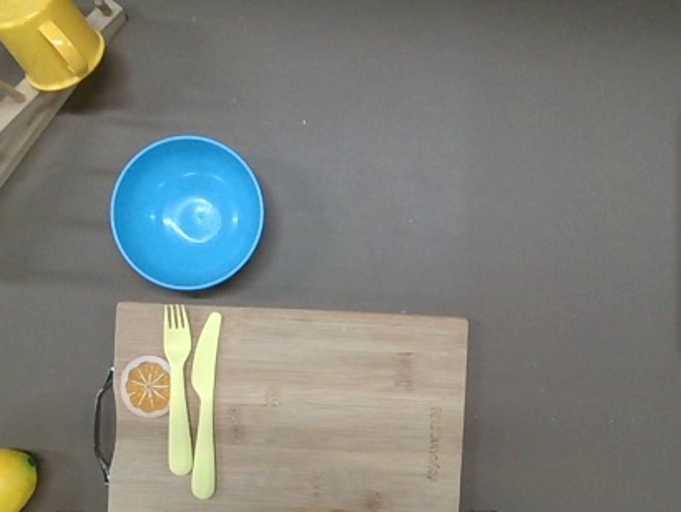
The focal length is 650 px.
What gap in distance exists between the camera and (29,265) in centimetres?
60.2

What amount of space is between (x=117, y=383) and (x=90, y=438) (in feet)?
0.21

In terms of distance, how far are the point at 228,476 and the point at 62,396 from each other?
176 mm

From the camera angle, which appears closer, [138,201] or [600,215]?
[138,201]

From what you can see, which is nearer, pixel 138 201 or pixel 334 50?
pixel 138 201

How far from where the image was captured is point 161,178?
1.901 ft

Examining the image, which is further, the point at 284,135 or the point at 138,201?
the point at 284,135

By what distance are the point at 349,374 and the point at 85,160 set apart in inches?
12.66

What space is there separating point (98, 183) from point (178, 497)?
305mm

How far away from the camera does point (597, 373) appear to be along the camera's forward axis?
607 millimetres

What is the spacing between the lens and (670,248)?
0.61 meters

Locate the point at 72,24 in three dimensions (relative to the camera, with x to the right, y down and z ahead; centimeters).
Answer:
(-21.7, -18.7, 51.9)

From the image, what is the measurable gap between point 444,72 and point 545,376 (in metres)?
0.30

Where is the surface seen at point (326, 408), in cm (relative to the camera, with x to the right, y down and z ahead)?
(-1.3, 14.0, 58.9)

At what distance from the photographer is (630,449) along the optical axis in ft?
1.98

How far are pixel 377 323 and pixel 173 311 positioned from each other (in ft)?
0.62

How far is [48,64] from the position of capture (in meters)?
0.52

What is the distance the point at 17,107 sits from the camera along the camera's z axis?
0.55m

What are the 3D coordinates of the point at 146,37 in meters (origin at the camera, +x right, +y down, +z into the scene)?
(-0.185, -0.207, 0.614)

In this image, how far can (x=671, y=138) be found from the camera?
24.37 inches

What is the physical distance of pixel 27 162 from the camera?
60.6cm
